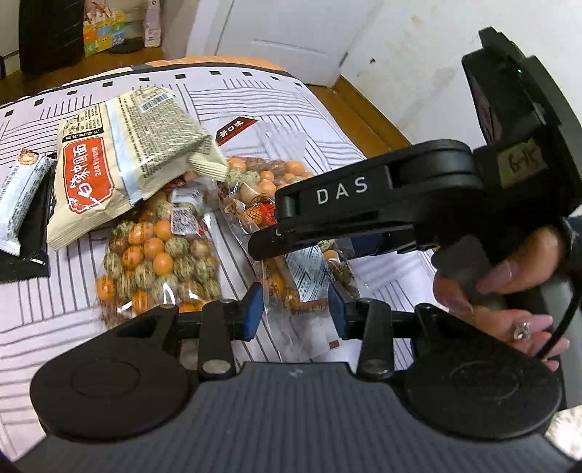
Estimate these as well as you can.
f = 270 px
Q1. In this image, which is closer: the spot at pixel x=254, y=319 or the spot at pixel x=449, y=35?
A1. spot at pixel x=254, y=319

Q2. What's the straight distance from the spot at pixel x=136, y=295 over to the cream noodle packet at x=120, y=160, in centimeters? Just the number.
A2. 9.0

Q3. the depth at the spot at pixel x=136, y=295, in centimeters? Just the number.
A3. 14.7

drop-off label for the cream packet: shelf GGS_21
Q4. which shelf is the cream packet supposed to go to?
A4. shelf GGS_21

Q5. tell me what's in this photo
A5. a black gripper device with a hand beside it is over some clear bags of small round orange and brown pieces, with a cream packet and a smaller packet nearby.

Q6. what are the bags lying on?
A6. a white cloth with dark stripes

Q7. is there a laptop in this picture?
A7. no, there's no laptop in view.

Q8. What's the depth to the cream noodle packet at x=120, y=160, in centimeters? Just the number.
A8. 15.3

